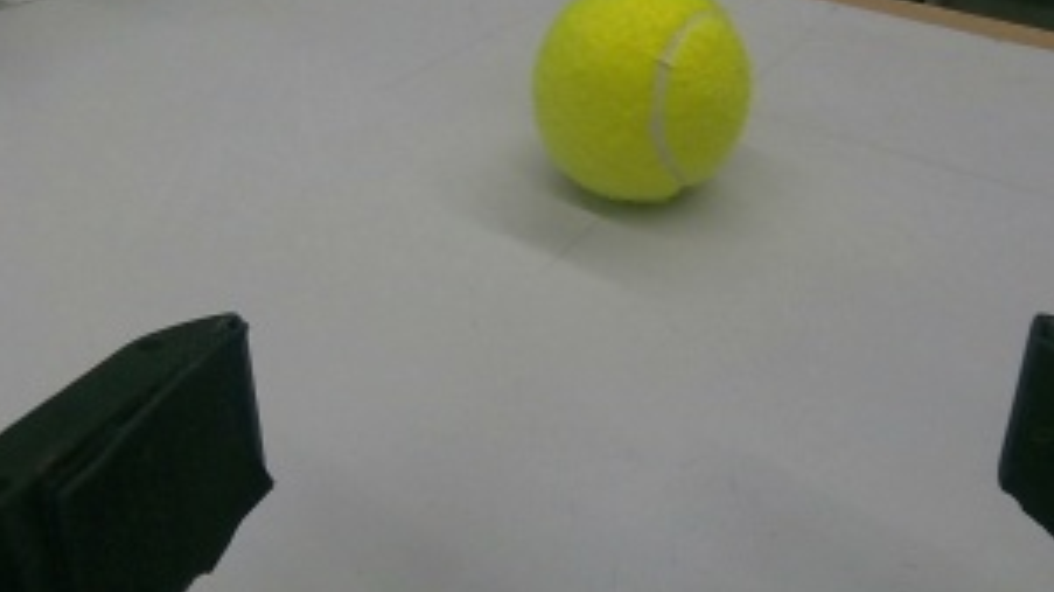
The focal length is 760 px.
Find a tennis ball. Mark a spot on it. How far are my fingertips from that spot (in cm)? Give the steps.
Where the fingertips would meet: at (625, 377), depth: about 11.2 cm
Tennis ball: at (642, 82), depth: about 20.3 cm
Forward = object depth - fingertip depth = 20.3 - 11.2 = 9.1 cm
Right of the fingertips: about 1.2 cm
Down from the fingertips: about -7.2 cm
Distance = sqrt(forward^2 + right^2 + down^2) = sqrt(9.1^2 + 1.2^2 + (-7.2)^2) = 11.7 cm
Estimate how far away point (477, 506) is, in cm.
15.9
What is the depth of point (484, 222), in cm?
23.6
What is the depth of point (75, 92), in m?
0.29
